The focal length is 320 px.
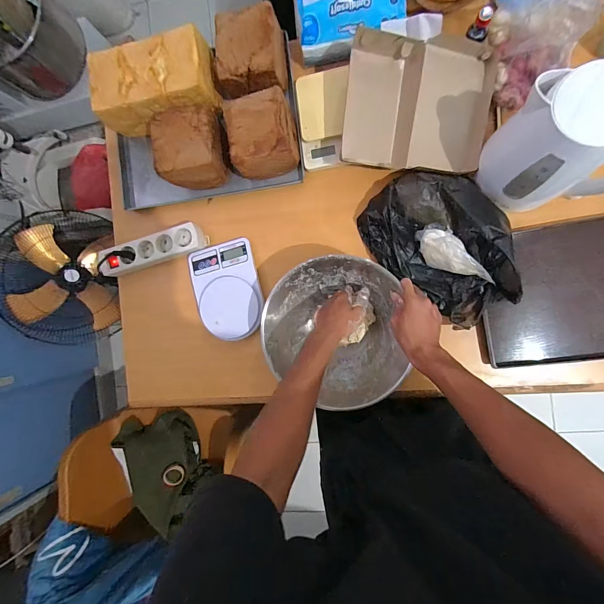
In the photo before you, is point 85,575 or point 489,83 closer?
point 489,83

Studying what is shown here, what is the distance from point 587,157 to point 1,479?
179.1 centimetres

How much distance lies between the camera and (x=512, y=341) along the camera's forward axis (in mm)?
594

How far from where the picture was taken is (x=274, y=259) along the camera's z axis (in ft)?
2.152

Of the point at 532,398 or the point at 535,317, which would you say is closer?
the point at 535,317

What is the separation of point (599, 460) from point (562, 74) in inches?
57.71

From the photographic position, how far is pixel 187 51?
0.576 meters

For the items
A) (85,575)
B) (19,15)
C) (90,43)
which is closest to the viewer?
(85,575)

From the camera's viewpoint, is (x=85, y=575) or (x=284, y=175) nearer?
(x=284, y=175)

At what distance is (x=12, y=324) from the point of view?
109.5 centimetres

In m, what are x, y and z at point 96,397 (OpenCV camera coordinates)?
(-0.897, 0.419, 1.418)

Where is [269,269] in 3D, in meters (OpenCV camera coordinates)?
(-0.066, -0.065, 0.661)

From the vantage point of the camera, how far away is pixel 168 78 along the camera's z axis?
1.905 feet

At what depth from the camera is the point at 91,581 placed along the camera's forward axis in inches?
33.87

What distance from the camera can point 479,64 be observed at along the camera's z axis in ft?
1.827

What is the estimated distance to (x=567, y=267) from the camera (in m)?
0.580

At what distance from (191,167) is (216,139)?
7.2 centimetres

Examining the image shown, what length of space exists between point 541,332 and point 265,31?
0.710m

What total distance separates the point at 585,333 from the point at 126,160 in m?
0.960

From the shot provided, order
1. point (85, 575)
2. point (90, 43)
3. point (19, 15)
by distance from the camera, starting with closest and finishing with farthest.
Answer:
point (85, 575)
point (19, 15)
point (90, 43)

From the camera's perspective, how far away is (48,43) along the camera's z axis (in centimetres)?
111.1

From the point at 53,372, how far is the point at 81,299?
43.7 centimetres

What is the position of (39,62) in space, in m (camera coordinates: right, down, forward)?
(-0.922, -0.842, 1.140)
